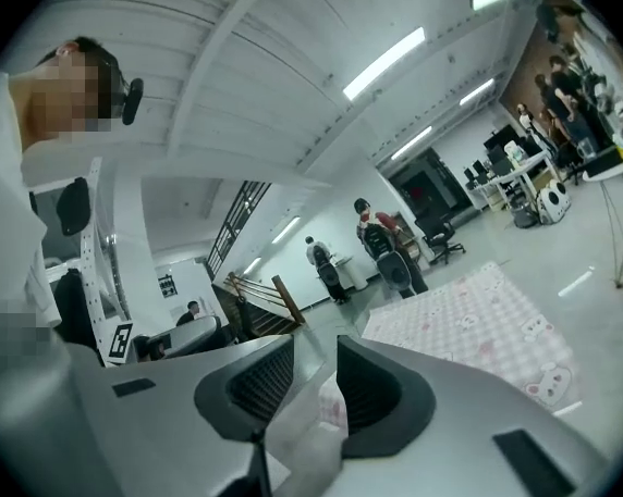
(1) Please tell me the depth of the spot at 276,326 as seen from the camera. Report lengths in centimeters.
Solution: 344.8 cm
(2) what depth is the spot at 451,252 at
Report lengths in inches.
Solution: 103.5 in
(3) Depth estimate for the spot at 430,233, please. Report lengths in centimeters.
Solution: 282.5 cm
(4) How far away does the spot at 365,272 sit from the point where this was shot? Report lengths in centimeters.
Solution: 368.7 cm
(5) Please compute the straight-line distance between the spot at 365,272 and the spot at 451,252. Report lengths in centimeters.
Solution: 188.3 cm
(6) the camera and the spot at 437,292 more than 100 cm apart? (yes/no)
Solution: No
